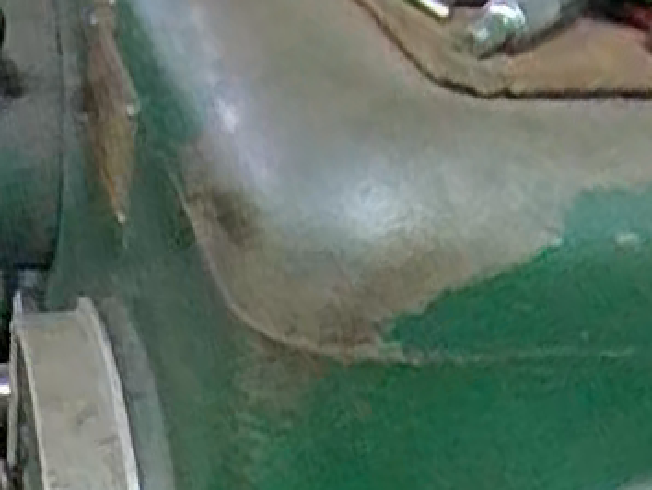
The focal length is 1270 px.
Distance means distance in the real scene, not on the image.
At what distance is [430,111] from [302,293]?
0.227 feet

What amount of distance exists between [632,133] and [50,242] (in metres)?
0.346

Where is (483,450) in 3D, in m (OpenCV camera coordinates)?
(0.047, 0.061, 0.382)

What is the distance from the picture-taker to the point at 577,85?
40.2 cm

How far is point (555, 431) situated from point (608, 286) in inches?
2.03

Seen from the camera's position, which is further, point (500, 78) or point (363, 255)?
point (500, 78)

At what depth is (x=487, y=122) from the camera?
377 mm

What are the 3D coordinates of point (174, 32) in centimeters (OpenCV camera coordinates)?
(-5.3, -7.4, 44.6)

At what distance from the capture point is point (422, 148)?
0.360m

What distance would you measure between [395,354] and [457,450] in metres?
0.044

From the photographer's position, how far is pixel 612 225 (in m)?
0.359

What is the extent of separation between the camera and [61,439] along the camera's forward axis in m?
0.433

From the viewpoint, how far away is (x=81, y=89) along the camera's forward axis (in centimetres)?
56.8

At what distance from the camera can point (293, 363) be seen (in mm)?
356

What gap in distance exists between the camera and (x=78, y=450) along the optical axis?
1.410 ft

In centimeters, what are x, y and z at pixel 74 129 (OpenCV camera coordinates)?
(-11.8, -5.4, 59.1)

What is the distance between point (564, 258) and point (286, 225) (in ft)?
0.251

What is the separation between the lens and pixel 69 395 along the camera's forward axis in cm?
44.3

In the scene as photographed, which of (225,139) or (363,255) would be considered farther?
(225,139)

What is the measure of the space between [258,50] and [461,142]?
82 mm
